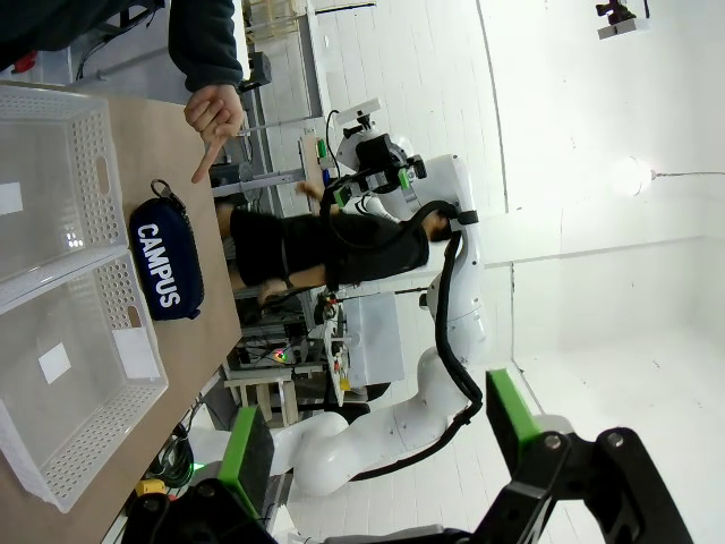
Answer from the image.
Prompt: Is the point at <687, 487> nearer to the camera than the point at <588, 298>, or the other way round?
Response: the point at <687, 487>

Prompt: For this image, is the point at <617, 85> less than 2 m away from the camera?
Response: no

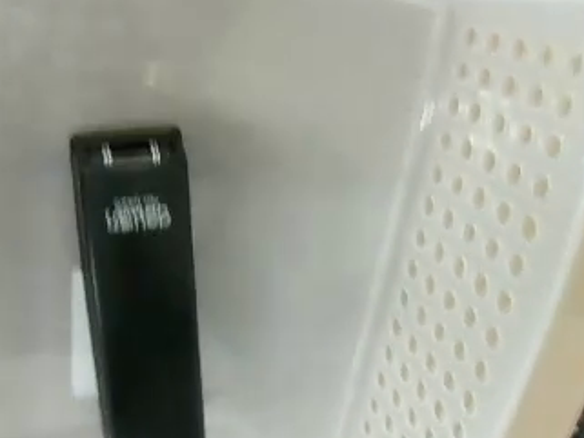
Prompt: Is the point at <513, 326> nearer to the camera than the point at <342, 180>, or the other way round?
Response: the point at <513, 326>

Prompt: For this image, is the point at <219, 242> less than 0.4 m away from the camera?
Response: yes

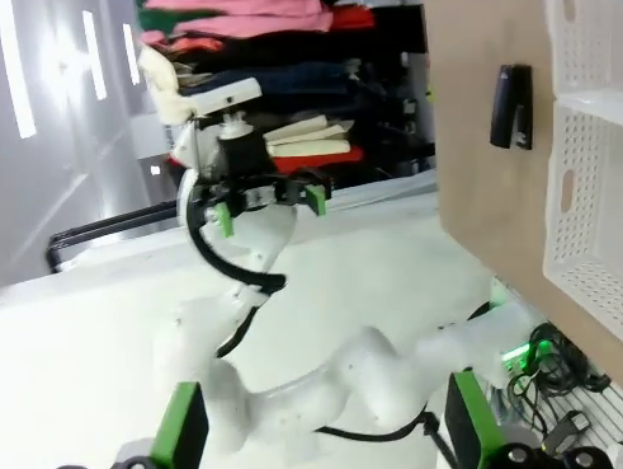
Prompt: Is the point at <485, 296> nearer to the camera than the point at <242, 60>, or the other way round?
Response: the point at <242, 60>

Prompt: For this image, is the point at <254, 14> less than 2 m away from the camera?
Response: yes

